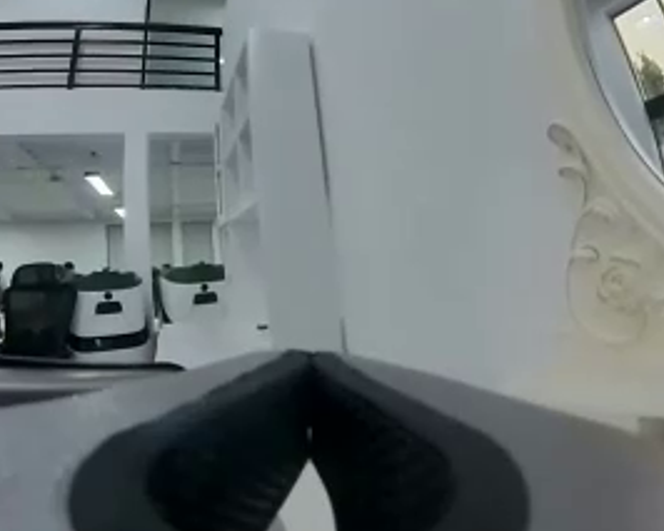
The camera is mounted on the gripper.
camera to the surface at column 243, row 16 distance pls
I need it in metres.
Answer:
2.31
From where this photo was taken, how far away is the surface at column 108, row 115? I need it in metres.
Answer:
3.00
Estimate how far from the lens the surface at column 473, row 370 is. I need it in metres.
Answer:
0.75
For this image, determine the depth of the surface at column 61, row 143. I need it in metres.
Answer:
3.17
